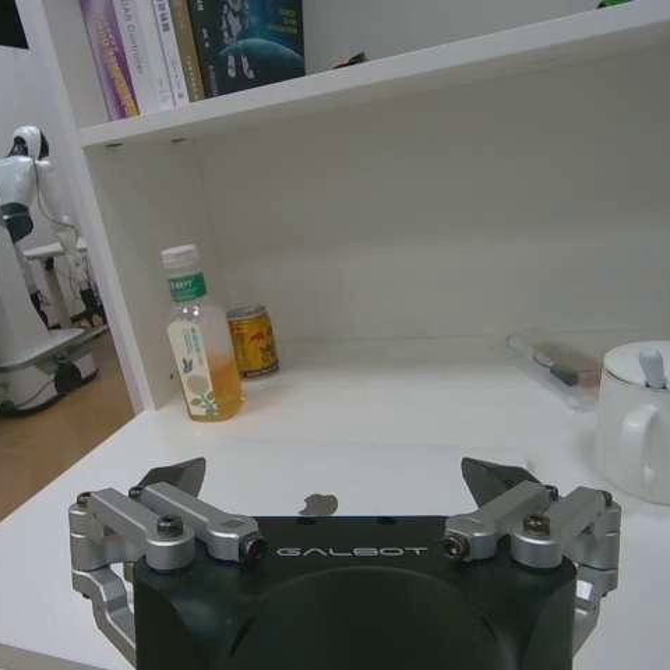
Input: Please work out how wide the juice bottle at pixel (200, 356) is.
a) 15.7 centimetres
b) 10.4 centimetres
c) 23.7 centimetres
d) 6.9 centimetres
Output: d
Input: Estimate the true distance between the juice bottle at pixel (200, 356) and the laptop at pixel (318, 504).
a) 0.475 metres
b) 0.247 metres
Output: b
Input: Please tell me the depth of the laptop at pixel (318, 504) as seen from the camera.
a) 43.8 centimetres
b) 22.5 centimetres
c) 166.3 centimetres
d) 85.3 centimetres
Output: a
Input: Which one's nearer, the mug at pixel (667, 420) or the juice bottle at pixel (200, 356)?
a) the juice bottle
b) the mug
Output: b
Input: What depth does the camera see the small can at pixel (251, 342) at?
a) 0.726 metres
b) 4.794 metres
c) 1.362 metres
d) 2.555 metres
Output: a
